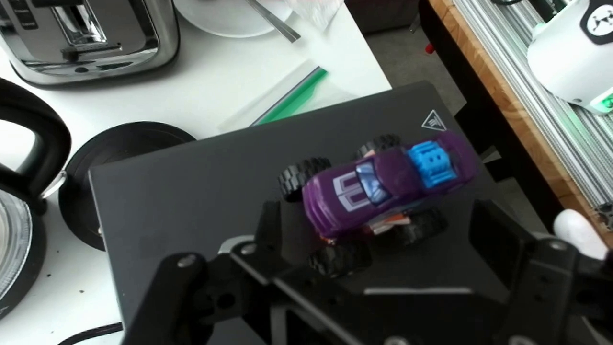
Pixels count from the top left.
Prompt: Next, the distance between the plate near (230, 27) and the green-zip plastic bag near (297, 96). Answer in cm. Roughly is fine. Reply in plain English.
Response: The distance separating the plate near (230, 27) and the green-zip plastic bag near (297, 96) is roughly 13 cm.

Prompt: Is the plate near (230, 27) further away from the camera than the black kettle handle near (52, 139)?
Response: yes

Prompt: Give the depth of the green-zip plastic bag near (297, 96) relative to the camera. Answer in cm. Roughly is fine. Reply in plain English.
Response: Looking through the camera, the green-zip plastic bag near (297, 96) is about 45 cm away.

Prompt: What distance is pixel (215, 151) from the camera at? Answer in cm. Roughly is fine. Reply in plain English.
Response: Pixel (215, 151) appears at a camera distance of 19 cm.

Prompt: Between pixel (241, 40) and the toy car near (388, 185), which is further from where the shot was taken? Reply in plain English.
Response: Of the toy car near (388, 185) and pixel (241, 40), the one with the larger depth is pixel (241, 40).

Prompt: Pixel (367, 33) and the black oven near (201, 205): which is further from the camera? Reply in plain English.
Response: When pixel (367, 33) and the black oven near (201, 205) are compared by camera distance, the farther is pixel (367, 33).

Prompt: Tell me the distance between the camera and pixel (134, 236). Answer in cm. Roughly is fine. Reply in plain English.
Response: The distance between the lens and pixel (134, 236) is 16 cm.

